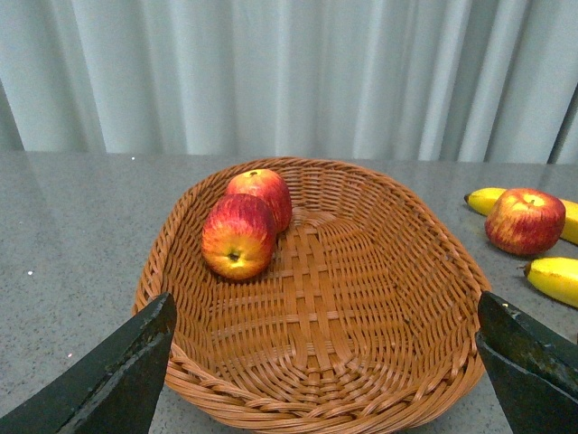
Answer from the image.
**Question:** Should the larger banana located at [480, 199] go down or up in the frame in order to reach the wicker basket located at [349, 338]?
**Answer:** Down

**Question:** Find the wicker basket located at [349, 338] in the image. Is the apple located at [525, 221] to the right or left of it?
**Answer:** Right

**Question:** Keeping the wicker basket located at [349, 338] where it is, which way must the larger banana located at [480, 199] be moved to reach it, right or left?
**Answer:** Left

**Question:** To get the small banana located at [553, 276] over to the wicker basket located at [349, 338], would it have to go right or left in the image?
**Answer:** Left

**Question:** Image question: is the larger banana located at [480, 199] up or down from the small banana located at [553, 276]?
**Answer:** Up

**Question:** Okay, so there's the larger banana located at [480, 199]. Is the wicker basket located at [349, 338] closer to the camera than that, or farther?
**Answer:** Closer

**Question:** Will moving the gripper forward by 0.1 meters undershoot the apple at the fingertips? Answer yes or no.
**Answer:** Yes

